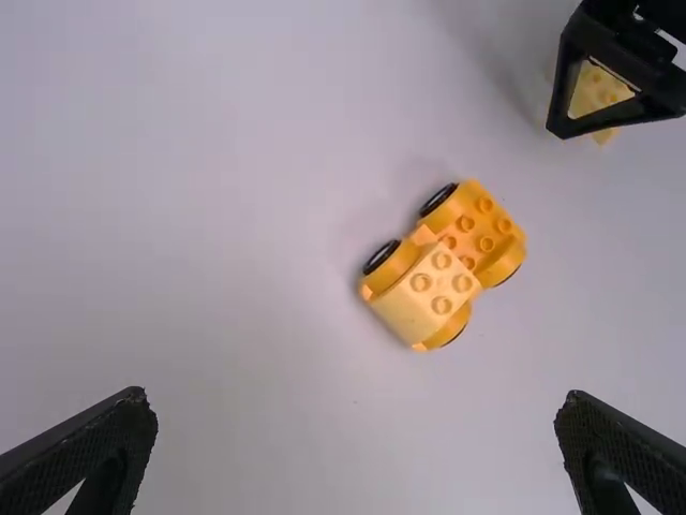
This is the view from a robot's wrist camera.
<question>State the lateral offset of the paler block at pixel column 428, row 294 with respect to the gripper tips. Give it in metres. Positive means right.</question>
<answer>0.038</answer>
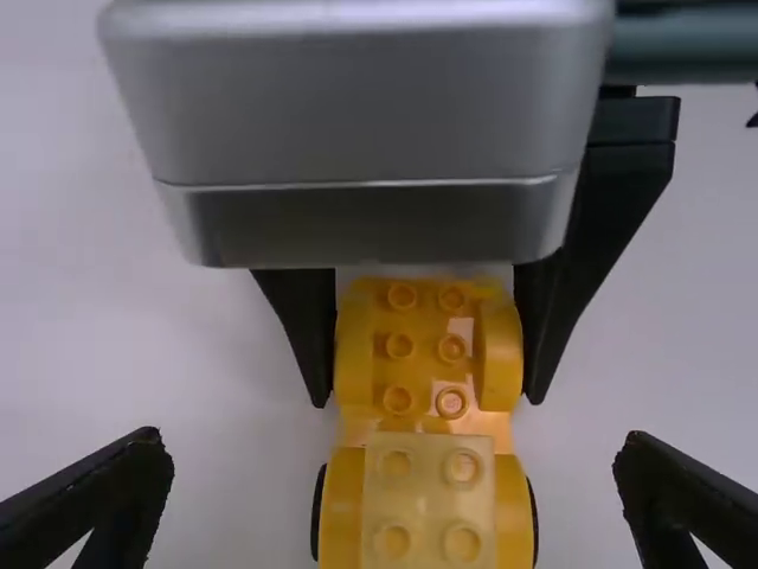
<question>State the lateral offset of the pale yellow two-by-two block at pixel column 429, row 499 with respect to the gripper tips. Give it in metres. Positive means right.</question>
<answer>0.009</answer>
